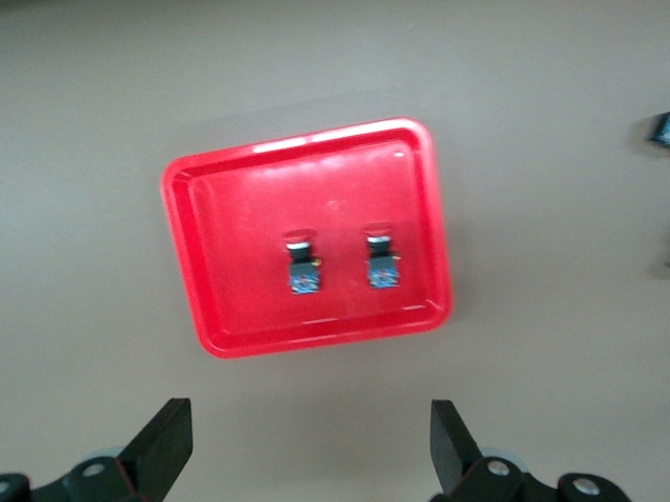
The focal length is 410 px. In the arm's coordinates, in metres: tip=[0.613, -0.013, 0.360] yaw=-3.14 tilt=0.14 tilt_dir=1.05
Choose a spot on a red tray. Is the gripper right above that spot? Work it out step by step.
Red tray: pixel (331, 185)
Going straight down, the gripper lands at: (350, 243)
Gap right in the picture ≈ -0.023 m
Gap up in the picture ≈ 0.073 m
Picture right, in the arm's axes = (cos(yaw), sin(yaw)) = (cos(-3.14), sin(-3.14)) = (-1.000, -0.002)
Picture up, in the arm's axes = (-sin(yaw), cos(yaw)) = (0.002, -1.000)
Move = gap right * picture right + gap up * picture up = -0.023 * (-1.000, -0.002) + 0.073 * (0.002, -1.000) = (0.023, -0.073) m
New position = tip + move = (0.613, -0.013) + (0.023, -0.073) = (0.636, -0.086) m
Length of the move = sqrt(0.023^2 + (-0.073)^2) = 0.077 m
Lined up (within 0.02 m)? 0.077 >= 0.02, so no
